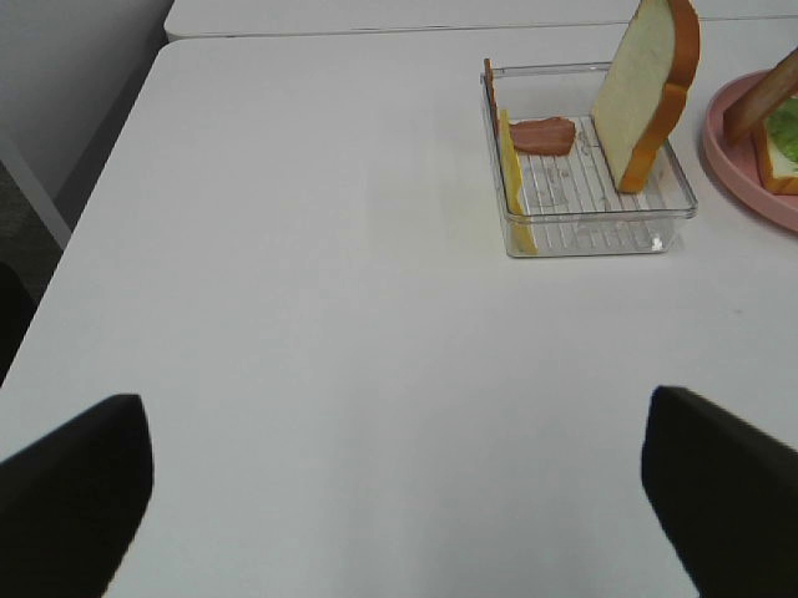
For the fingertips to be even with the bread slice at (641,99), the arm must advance 38.3 centimeters.
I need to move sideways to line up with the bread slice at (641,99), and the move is 19.2 centimeters to the right.
